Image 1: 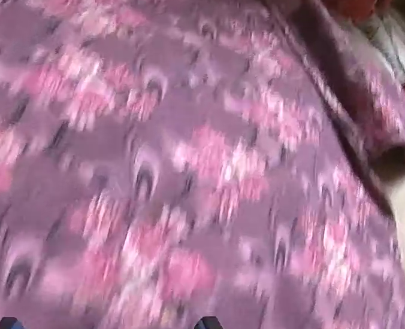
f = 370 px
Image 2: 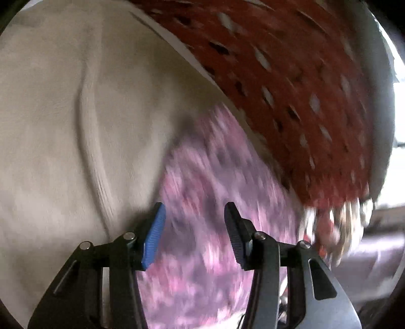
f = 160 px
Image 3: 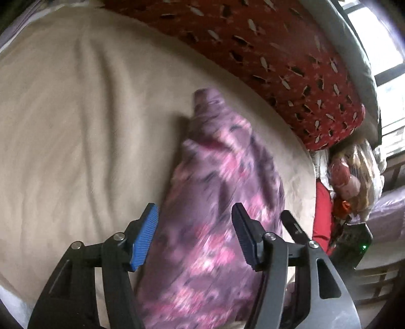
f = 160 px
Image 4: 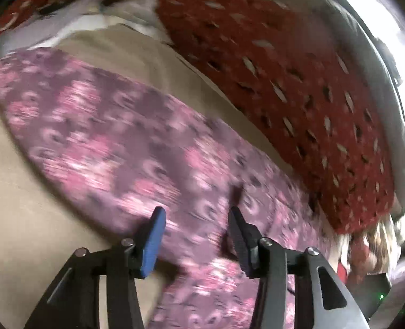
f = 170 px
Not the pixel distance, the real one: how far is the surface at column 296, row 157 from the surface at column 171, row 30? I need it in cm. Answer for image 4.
43.6 centimetres
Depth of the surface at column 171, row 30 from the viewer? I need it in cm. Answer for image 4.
28.0 centimetres
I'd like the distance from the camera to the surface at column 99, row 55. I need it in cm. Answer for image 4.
20.1 centimetres
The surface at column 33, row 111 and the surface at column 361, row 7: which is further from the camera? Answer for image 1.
the surface at column 361, row 7
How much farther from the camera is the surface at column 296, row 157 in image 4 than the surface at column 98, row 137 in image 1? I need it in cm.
19.1 centimetres
